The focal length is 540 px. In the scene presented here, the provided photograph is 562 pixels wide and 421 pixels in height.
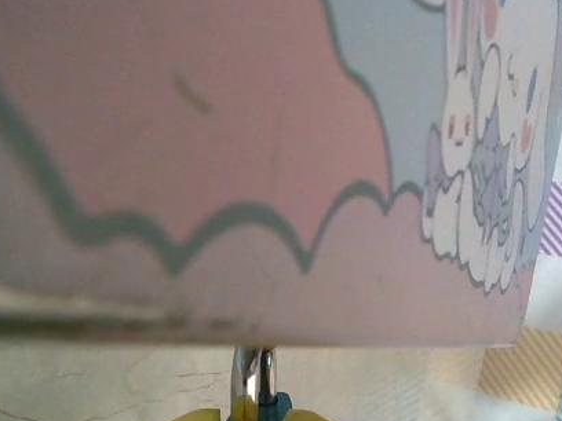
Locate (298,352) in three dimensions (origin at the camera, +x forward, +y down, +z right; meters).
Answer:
(0.201, 0.053, 0.006)

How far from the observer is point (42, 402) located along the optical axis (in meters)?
0.104

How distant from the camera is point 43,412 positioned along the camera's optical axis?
0.342 ft

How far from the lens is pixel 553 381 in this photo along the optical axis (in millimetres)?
616

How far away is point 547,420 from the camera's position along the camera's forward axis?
24.00 inches

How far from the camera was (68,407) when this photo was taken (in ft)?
0.360

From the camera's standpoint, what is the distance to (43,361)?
103mm

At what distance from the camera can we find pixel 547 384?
61.7 centimetres

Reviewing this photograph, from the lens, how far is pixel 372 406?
0.285m

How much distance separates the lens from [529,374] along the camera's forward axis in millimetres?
628
